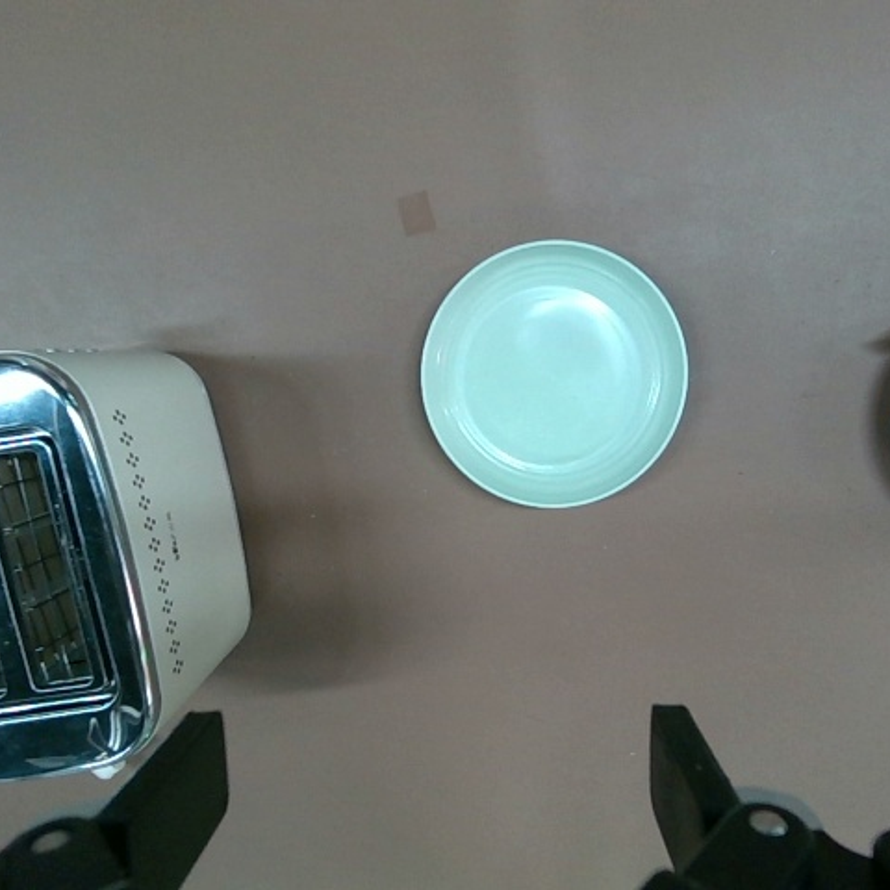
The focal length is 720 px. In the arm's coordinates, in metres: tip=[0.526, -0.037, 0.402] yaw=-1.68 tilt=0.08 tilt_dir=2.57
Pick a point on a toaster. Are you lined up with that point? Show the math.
Toaster: at (67, 573)
Going straight down, the gripper lands at: (492, 451)
Gap right in the image: about -0.236 m
Gap up in the image: about -0.040 m
Image right, in the arm's axes = (cos(yaw), sin(yaw)) = (cos(-1.68), sin(-1.68)) = (-0.109, -0.994)
Image up, in the arm's axes = (-sin(yaw), cos(yaw)) = (0.994, -0.109)
Move = gap right * image right + gap up * image up = -0.236 * (-0.109, -0.994) + (-0.040) * (0.994, -0.109) = (-0.014, 0.239) m
Goal = tip + move = (0.526, -0.037) + (-0.014, 0.239) = (0.512, 0.202) m
Length of the move = sqrt((-0.014)^2 + 0.239^2) = 0.239 m
Lined up (within 0.02 m)? 0.239 >= 0.02, so no
